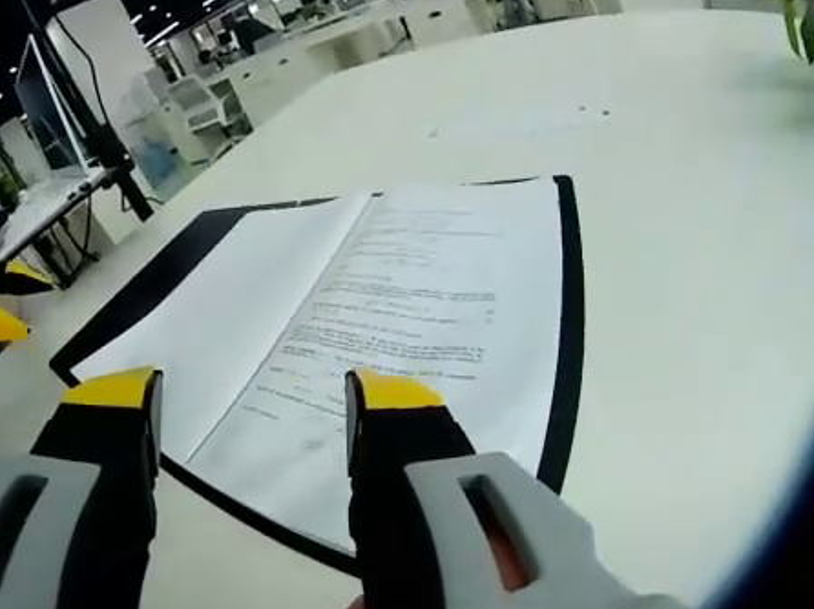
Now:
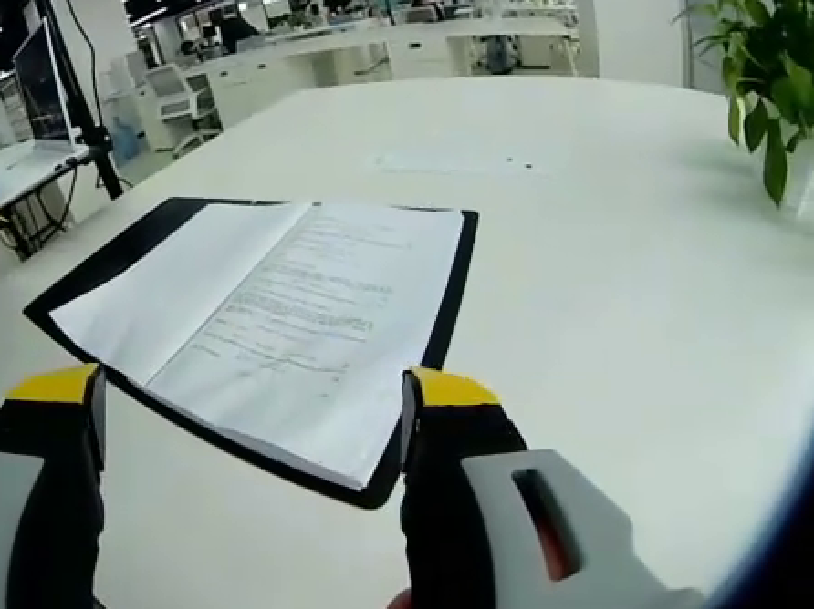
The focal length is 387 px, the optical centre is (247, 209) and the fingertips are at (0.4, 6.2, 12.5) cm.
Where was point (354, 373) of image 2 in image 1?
[474, 427]
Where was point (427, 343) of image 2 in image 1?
[557, 364]
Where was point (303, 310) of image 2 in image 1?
[386, 343]
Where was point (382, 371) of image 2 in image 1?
[514, 417]
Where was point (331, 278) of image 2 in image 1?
[414, 291]
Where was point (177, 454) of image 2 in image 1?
[231, 547]
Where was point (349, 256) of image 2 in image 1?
[431, 256]
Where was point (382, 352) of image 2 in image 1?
[508, 393]
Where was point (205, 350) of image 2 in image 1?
[259, 413]
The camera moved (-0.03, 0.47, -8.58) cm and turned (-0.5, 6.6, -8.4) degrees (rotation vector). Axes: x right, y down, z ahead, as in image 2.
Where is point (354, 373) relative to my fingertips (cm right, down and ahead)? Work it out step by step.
Match in image 1: (474, 427)
Lens distortion: too large to triangulate
Depth ≈ 23.6 cm
Right of the camera ≈ 7.2 cm
Down from the camera ≈ 11.0 cm
From the fingertips = (right, down, depth) - fingertips = (7.2, 11.0, 23.6) - (0.4, 6.2, 12.5) = (6.8, 4.8, 11.1) cm
Would the fingertips close on that exact spot? no
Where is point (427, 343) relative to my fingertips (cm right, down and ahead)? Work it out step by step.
Match in image 1: (557, 364)
Lens distortion: too large to triangulate
Depth ≈ 24.5 cm
Right of the camera ≈ 13.0 cm
Down from the camera ≈ 9.7 cm
From the fingertips = (right, down, depth) - fingertips = (13.0, 9.7, 24.5) - (0.4, 6.2, 12.5) = (12.6, 3.5, 12.0) cm
Would the fingertips close on that exact spot? no
